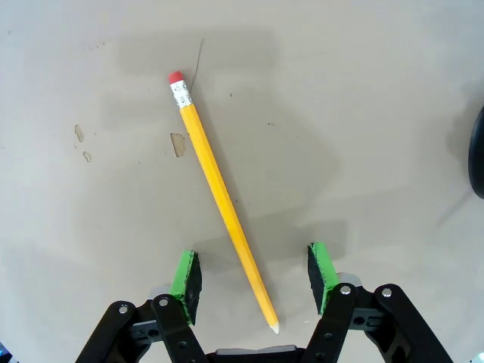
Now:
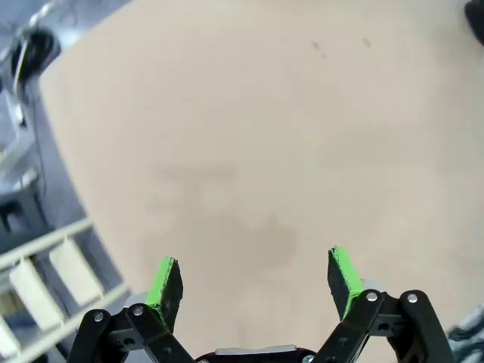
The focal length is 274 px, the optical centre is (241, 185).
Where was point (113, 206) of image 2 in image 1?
out of view
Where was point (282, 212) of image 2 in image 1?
[55, 316]
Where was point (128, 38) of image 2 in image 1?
out of view
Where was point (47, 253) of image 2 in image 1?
out of view
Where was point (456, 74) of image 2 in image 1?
[397, 234]
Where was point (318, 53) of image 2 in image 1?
[87, 147]
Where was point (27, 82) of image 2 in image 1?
out of view
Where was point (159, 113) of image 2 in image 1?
out of view
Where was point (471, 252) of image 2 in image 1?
out of view
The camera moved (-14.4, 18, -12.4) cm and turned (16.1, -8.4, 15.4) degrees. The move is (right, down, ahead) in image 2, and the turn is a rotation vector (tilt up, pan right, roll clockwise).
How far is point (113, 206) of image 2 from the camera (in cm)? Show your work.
Match in image 1: out of view, so can't triangulate
Depth by eye ≈ 30.3 cm
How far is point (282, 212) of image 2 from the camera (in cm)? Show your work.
Match in image 1: (55, 316)
Lens distortion: too large to triangulate
Depth by eye ≈ 28.7 cm
